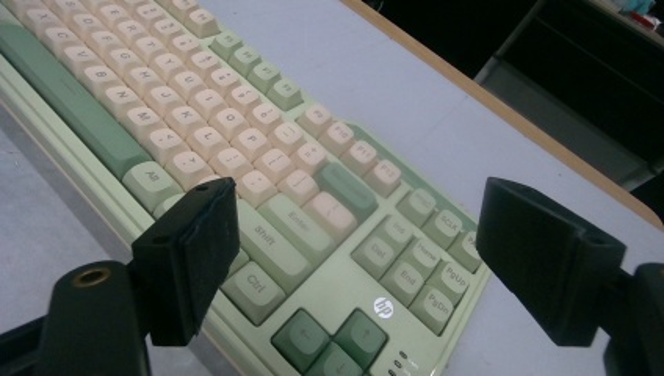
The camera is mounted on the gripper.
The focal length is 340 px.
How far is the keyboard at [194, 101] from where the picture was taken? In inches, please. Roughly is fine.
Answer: 8 inches.
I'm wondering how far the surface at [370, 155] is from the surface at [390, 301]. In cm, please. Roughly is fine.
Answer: 9 centimeters.
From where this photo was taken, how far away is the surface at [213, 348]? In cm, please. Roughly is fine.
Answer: 15 centimeters.
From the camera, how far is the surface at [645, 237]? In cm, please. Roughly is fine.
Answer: 35 centimeters.
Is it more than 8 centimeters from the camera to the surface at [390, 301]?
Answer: Yes.
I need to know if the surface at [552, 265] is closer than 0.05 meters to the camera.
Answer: No.
